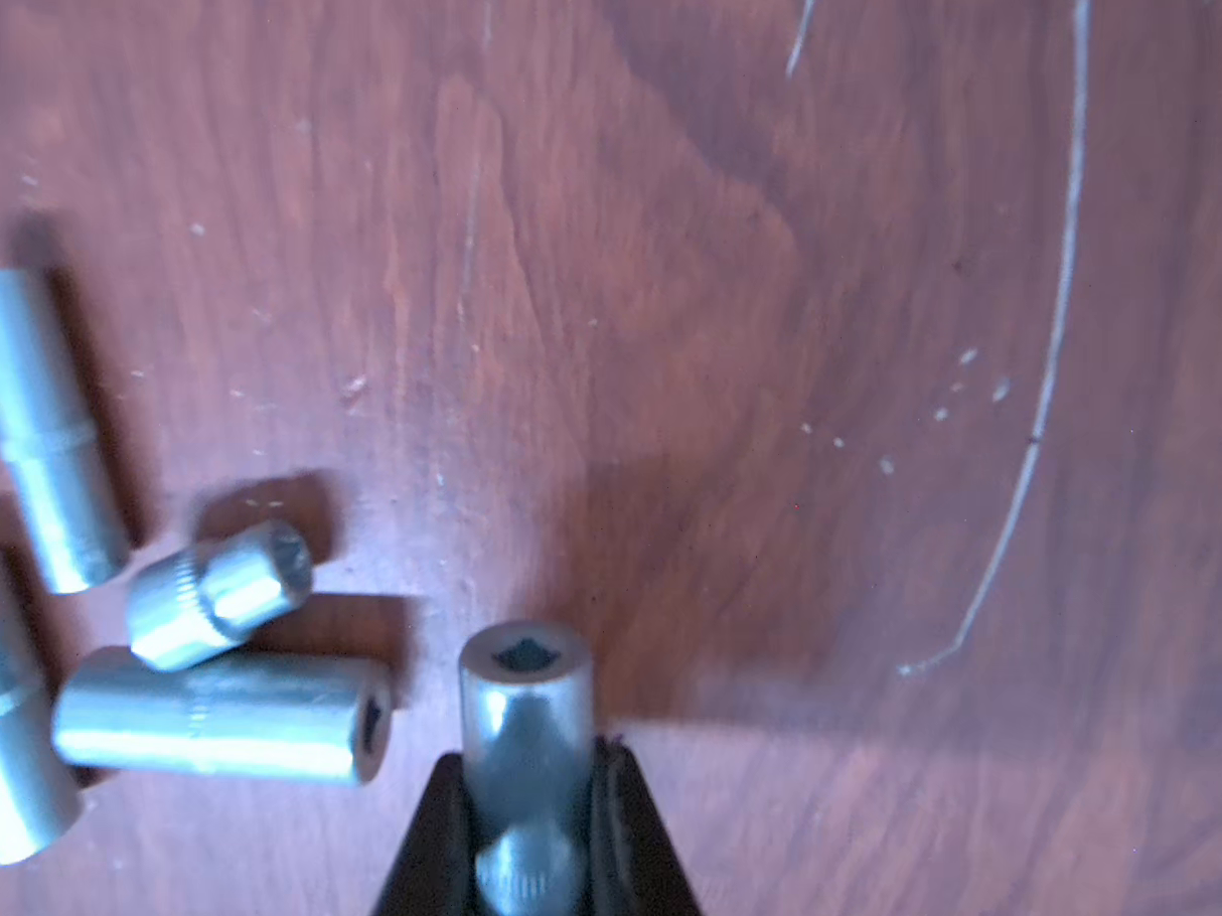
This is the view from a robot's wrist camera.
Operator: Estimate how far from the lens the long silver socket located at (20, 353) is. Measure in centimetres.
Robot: It's 9.4 centimetres away.
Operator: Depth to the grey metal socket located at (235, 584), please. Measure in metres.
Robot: 0.094 metres.
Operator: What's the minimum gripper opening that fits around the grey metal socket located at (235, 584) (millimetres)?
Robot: Around 15 millimetres, I'd say.
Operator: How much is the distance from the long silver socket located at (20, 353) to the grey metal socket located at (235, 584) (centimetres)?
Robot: I'd say 4.2 centimetres.
